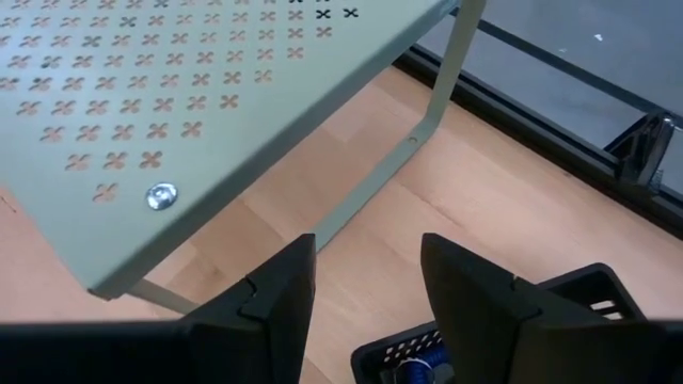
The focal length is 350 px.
### can u tell if the black basket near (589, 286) is left or right of gripper
right

### distance from camera to the black basket?
20.1cm

### For the black basket, give the up-or-down offset from the gripper's boresight in the wrist image.
6.7cm down

